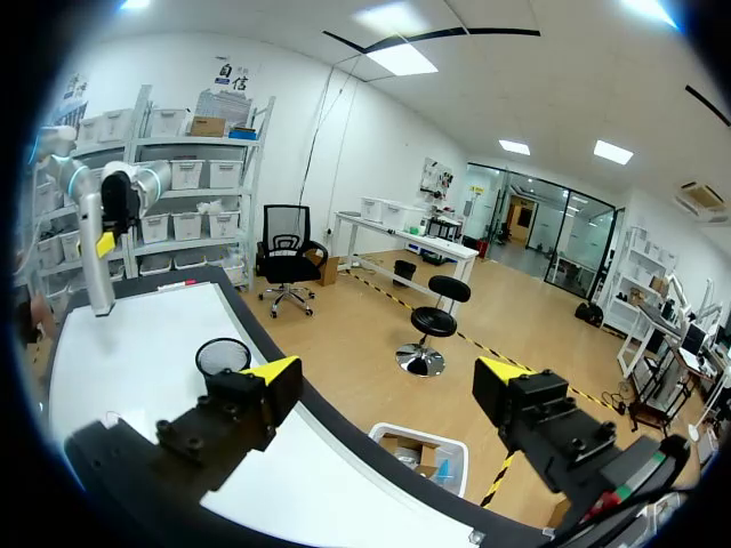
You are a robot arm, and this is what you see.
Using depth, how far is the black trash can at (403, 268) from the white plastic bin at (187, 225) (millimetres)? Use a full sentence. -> Going straight from the black trash can at (403, 268) to the white plastic bin at (187, 225) covers 2319 mm.
